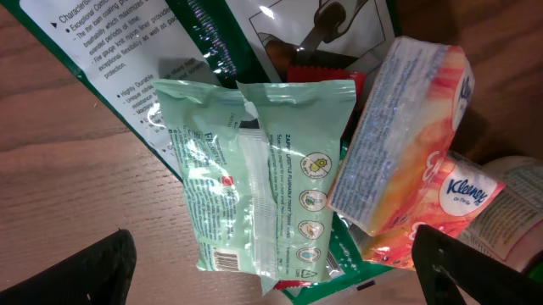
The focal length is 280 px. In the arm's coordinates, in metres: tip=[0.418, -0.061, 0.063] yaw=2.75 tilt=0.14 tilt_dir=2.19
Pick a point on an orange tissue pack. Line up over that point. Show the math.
Orange tissue pack: at (406, 161)
Spot straight below the gripper: (259, 191)
Gap right in the image ≈ 0.053 m
Gap up in the image ≈ 0.024 m
Image right, in the arm's axes = (cos(yaw), sin(yaw)) = (cos(2.75), sin(2.75)) = (-0.924, 0.382)
Image up, in the arm's axes = (-sin(yaw), cos(yaw)) = (-0.382, -0.924)
Move = gap right × image right + gap up × image up = 0.053 × (-0.924, 0.382) + 0.024 × (-0.382, -0.924) = (-0.058, -0.002) m
Target = tip + move = (0.418, -0.061) + (-0.058, -0.002) = (0.360, -0.063) m
Distance to move = √((-0.058)² + (-0.002)²) = 0.058 m
Lined up before the move (within 0.02 m)? 0.058 ≥ 0.02, so no
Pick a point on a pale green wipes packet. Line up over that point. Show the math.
Pale green wipes packet: at (264, 177)
Spot straight below the gripper: (259, 191)
Gap right in the image ≈ 0.002 m
Gap up in the image ≈ 0.007 m
Image right, in the arm's axes = (cos(yaw), sin(yaw)) = (cos(2.75), sin(2.75)) = (-0.924, 0.382)
Image up, in the arm's axes = (-sin(yaw), cos(yaw)) = (-0.382, -0.924)
Move = gap right × image right + gap up × image up = 0.002 × (-0.924, 0.382) + 0.007 × (-0.382, -0.924) = (-0.005, -0.006) m
Target = tip + move = (0.418, -0.061) + (-0.005, -0.006) = (0.413, -0.067) m
Distance to move = √((-0.005)² + (-0.006)²) = 0.008 m
Lined up before the move (within 0.02 m)? 0.008 < 0.02, so yes
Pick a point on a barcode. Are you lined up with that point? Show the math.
Barcode: at (226, 259)
Spot straight below the gripper: (259, 191)
Gap right in the image ≈ -0.020 m
Gap up in the image ≈ -0.055 m
Image right, in the arm's axes = (cos(yaw), sin(yaw)) = (cos(2.75), sin(2.75)) = (-0.924, 0.382)
Image up, in the arm's axes = (-sin(yaw), cos(yaw)) = (-0.382, -0.924)
Move = gap right × image right + gap up × image up = -0.020 × (-0.924, 0.382) + (-0.055) × (-0.382, -0.924) = (0.039, 0.043) m
Target = tip + move = (0.418, -0.061) + (0.039, 0.043) = (0.457, -0.018) m
Distance to move = √(0.039² + 0.043²) = 0.058 m
Lined up (within 0.02 m)? 0.058 ≥ 0.02, so no
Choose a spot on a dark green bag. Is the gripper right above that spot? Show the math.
Dark green bag: at (170, 51)
Spot straight below the gripper: (259, 191)
Gap right in the image ≈ -0.034 m
Gap up in the image ≈ 0.057 m
Image right, in the arm's axes = (cos(yaw), sin(yaw)) = (cos(2.75), sin(2.75)) = (-0.924, 0.382)
Image up, in the arm's axes = (-sin(yaw), cos(yaw)) = (-0.382, -0.924)
Move = gap right × image right + gap up × image up = -0.034 × (-0.924, 0.382) + 0.057 × (-0.382, -0.924) = (0.010, -0.066) m
Target = tip + move = (0.418, -0.061) + (0.010, -0.066) = (0.428, -0.127) m
Distance to move = √(0.010² + (-0.066)²) = 0.067 m
Lined up (within 0.02 m)? 0.067 ≥ 0.02, so no
